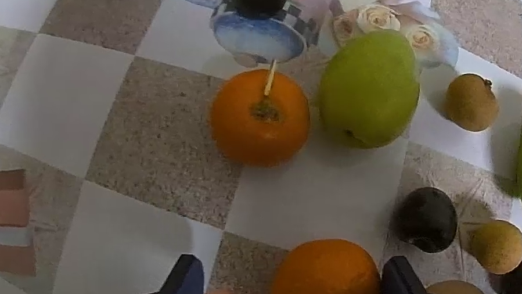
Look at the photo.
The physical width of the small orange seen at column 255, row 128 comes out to 3.5 centimetres.
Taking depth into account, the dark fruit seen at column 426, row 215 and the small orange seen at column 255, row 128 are 7.2 centimetres apart.
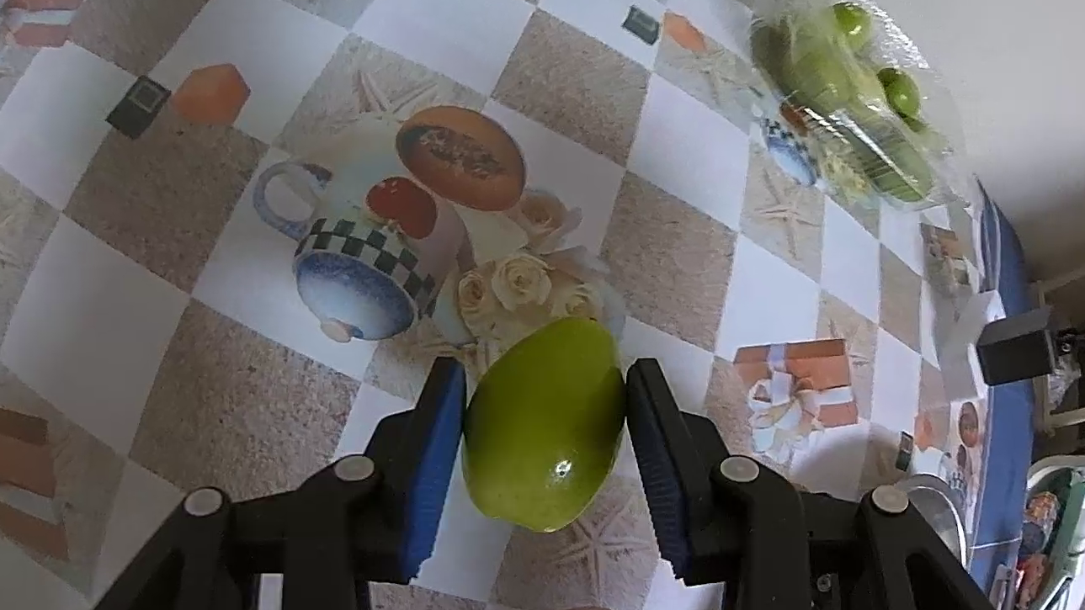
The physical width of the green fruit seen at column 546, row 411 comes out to 3.4 centimetres.
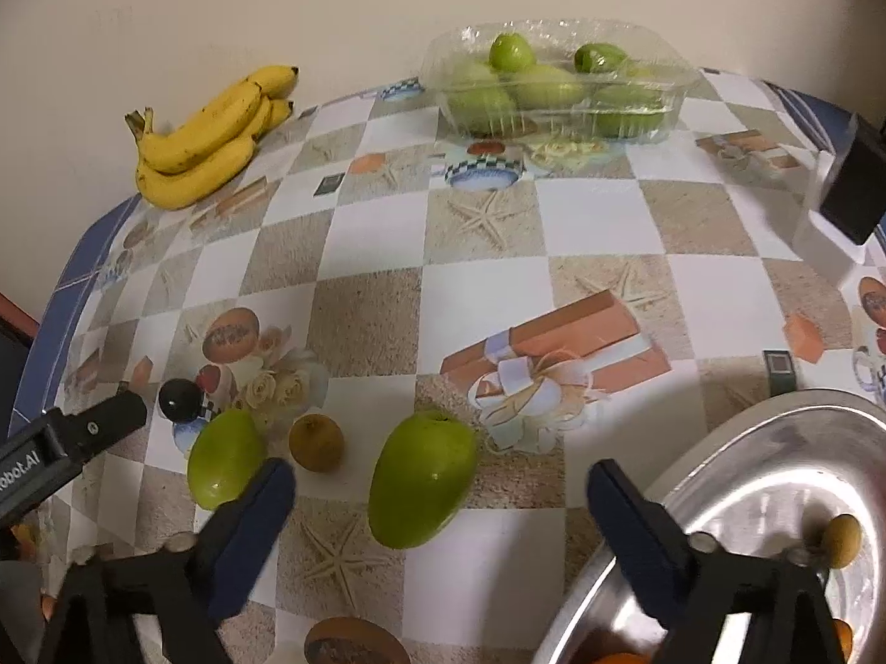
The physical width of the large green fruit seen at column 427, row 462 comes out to 3.4 centimetres.
